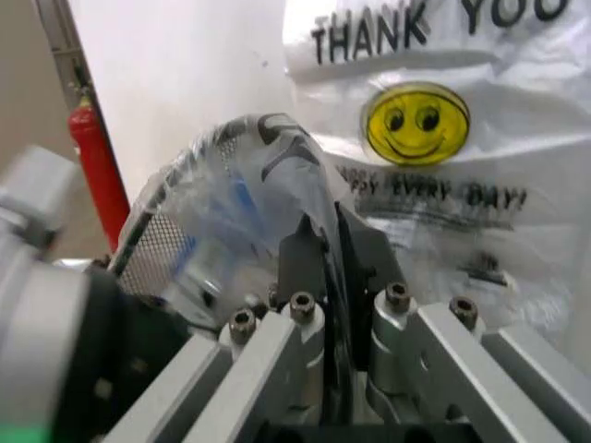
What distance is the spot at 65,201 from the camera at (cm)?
roughly 16.7 cm
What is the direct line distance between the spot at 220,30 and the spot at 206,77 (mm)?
roughly 72 mm
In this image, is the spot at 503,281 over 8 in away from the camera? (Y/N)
Y
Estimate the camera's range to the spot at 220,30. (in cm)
roughly 50.3 cm
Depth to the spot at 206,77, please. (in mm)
roughly 549 mm
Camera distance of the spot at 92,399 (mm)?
roughly 128 mm
